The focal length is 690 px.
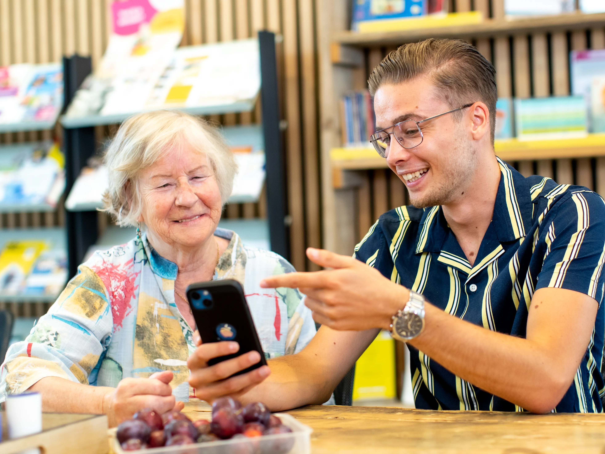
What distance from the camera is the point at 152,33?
12.3ft

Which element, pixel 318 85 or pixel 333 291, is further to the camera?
pixel 318 85

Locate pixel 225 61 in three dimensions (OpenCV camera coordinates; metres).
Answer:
(-0.38, -0.83, 3.47)

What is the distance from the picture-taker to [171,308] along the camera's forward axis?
1876 millimetres

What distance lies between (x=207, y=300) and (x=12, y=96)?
3.11 meters

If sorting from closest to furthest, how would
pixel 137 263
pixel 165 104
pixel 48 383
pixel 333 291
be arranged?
pixel 333 291
pixel 48 383
pixel 137 263
pixel 165 104

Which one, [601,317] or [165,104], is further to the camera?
[165,104]

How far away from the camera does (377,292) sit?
4.13 ft

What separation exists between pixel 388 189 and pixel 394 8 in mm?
877

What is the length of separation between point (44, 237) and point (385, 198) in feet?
6.63

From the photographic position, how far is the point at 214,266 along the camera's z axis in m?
2.02

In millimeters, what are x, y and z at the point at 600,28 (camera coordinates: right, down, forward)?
(1354, -901, 3055)

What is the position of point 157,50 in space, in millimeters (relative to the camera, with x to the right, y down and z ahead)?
(-768, -936, 3683)

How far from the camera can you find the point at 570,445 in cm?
114

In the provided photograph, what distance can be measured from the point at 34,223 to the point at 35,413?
3414 mm

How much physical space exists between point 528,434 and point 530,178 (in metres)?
0.76

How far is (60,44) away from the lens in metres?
4.22

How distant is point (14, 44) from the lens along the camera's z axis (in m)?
4.37

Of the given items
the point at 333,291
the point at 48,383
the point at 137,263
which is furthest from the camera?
the point at 137,263

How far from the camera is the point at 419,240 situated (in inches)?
70.0

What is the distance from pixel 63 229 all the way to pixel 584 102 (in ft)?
9.48

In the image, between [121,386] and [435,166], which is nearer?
[121,386]

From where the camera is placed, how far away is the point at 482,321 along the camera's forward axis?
5.28 ft
